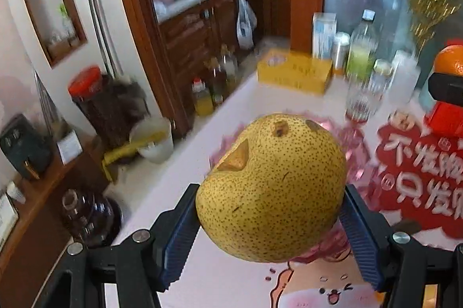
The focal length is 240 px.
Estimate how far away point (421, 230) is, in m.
0.342
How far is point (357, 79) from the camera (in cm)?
59.3
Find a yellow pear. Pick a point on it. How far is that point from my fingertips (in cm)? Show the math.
Where the fingertips would meet: pixel (267, 189), depth ≈ 13.1 cm
Yellow pear: pixel (270, 200), depth ≈ 8.3 cm
Forward = object depth − fingertip depth = 8.3 − 13.1 = -4.8 cm
Right of the fingertips ≈ 0.1 cm
Down from the fingertips ≈ -0.9 cm
Total distance = √(forward² + right² + down²) = √((-4.8)² + 0.1² + (-0.9)²) = 4.9 cm
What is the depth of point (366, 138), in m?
0.499
